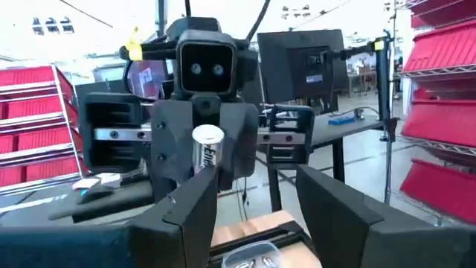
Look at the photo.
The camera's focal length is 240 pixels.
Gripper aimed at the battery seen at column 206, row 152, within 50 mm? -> Yes.
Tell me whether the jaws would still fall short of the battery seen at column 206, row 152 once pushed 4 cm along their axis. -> No.
